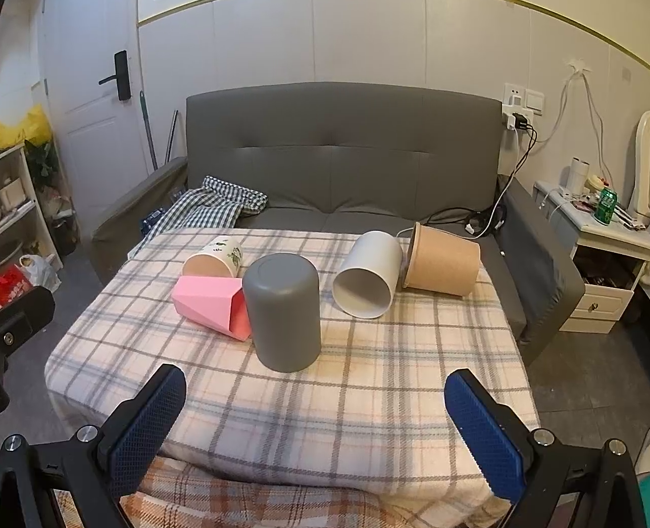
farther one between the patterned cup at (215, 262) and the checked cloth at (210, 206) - the checked cloth
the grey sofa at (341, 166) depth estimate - 1005 millimeters
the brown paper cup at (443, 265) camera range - 351 millimeters
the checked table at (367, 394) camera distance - 272 millimeters
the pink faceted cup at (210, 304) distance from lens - 306 millimeters
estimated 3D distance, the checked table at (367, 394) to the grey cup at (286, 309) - 112 millimeters
